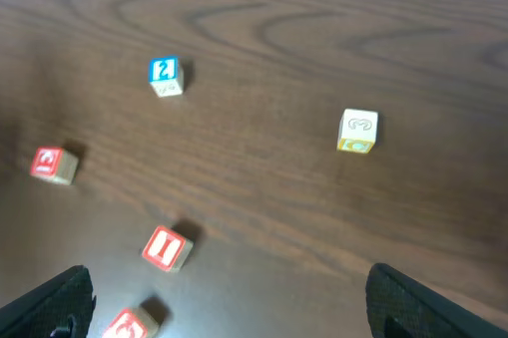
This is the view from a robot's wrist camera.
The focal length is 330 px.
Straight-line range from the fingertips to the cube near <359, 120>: 251 mm.
